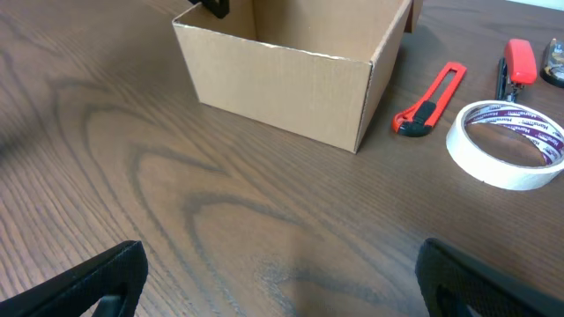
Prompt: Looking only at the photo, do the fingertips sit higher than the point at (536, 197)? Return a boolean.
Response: False.

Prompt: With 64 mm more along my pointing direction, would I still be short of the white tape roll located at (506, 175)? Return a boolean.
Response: True

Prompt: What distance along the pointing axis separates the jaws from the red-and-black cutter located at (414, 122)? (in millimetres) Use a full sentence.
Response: Along the tool axis, the red-and-black cutter located at (414, 122) sits beyond the tool tip by 201 mm.

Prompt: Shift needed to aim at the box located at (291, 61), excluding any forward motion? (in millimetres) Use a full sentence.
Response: In its own frame, the gripper should go toward the box by 8 mm right and 46 mm up.

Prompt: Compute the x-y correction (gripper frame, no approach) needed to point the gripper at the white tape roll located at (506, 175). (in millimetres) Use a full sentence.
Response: To line the gripper up with the white tape roll located at (506, 175) in its own frame, it should move 186 mm right and 39 mm down.

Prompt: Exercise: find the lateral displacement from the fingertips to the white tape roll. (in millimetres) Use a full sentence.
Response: Measured left/right from the fingertips, the white tape roll sits 186 mm right.

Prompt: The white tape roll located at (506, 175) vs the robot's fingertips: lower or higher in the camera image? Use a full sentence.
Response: The white tape roll located at (506, 175) is higher in the camera image.

